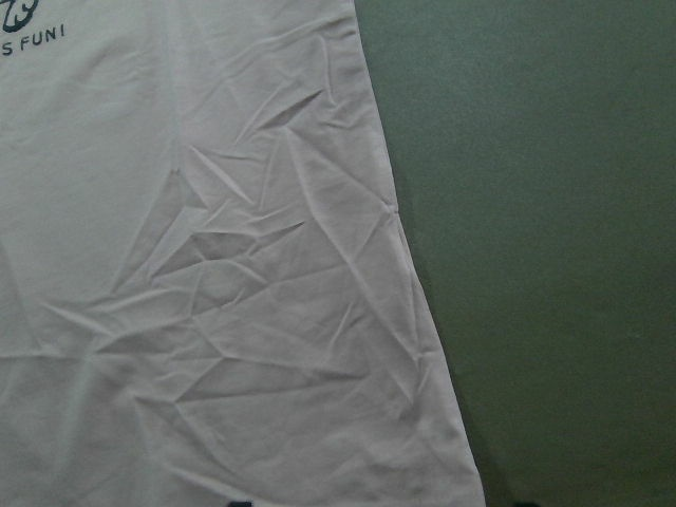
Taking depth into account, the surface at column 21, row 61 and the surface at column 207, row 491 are 0.290 meters apart.
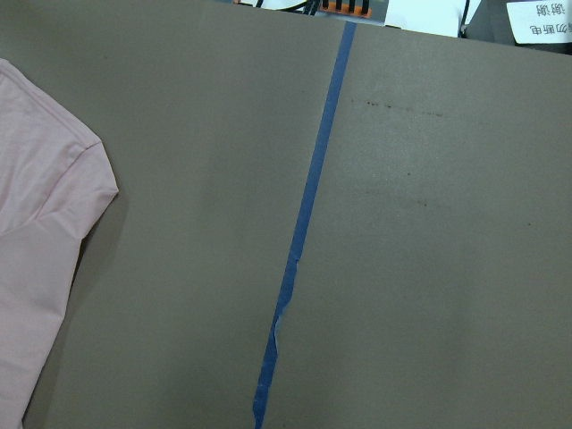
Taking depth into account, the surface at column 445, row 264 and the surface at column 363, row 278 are 0.065 meters apart.
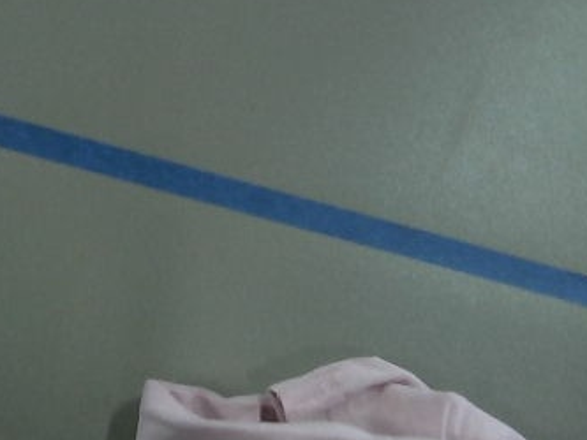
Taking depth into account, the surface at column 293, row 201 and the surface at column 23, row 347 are 0.091 meters apart.
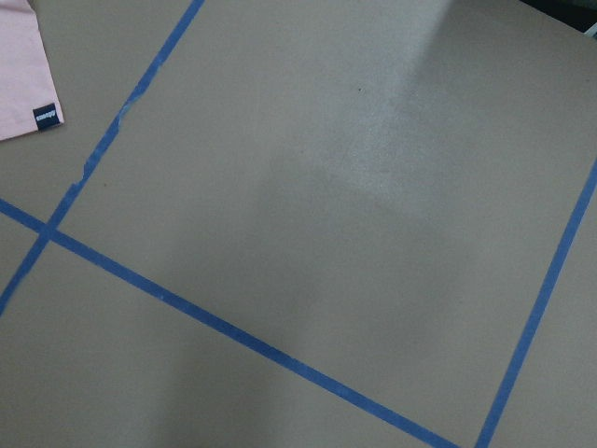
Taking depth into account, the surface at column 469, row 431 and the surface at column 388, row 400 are 0.072 meters apart.
